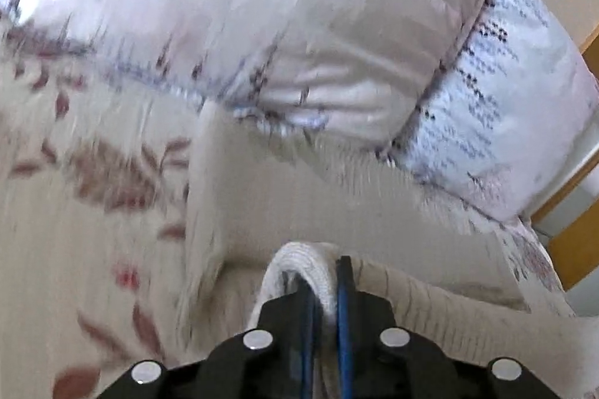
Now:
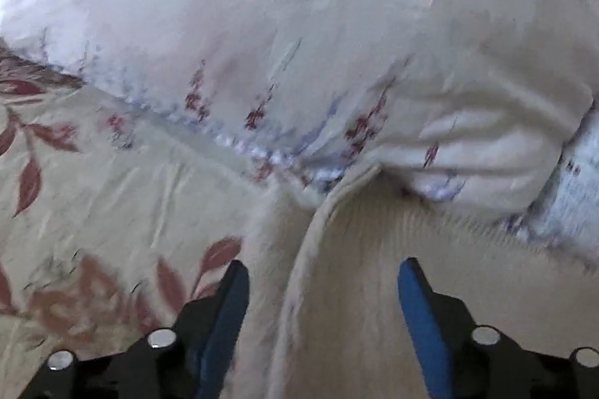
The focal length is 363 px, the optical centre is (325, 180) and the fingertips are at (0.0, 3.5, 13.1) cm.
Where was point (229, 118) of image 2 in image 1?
[182, 72]
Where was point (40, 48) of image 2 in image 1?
[63, 28]
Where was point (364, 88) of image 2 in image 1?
[259, 51]
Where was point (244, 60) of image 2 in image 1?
[193, 36]
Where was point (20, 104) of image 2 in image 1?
[48, 61]
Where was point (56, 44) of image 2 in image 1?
[77, 25]
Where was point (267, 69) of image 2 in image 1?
[206, 41]
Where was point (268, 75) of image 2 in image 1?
[206, 45]
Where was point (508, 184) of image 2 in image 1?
[364, 117]
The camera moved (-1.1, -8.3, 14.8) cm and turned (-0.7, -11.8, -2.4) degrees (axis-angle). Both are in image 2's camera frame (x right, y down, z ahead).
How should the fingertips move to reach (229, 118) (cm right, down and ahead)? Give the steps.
Same point in image 1: (182, 72)
Lens distortion: too large to triangulate
Depth by eye ≈ 21.9 cm
Right of the camera ≈ -6.0 cm
Down from the camera ≈ -3.9 cm
From the fingertips = (right, down, depth) - fingertips = (-6.0, -3.9, 21.9) - (0.0, 3.5, 13.1) = (-6.0, -7.4, 8.8) cm
If I closed now, would that point be between the fingertips? no
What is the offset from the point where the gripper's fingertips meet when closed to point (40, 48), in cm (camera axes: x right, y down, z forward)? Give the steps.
Same point in image 1: (63, 28)
Lens distortion: too large to triangulate
Depth by eye ≈ 17.5 cm
Right of the camera ≈ -19.1 cm
Down from the camera ≈ -8.8 cm
From the fingertips = (right, down, depth) - fingertips = (-19.1, -8.8, 17.5) - (0.0, 3.5, 13.1) = (-19.1, -12.3, 4.4) cm
If I closed now, would that point be between the fingertips? no
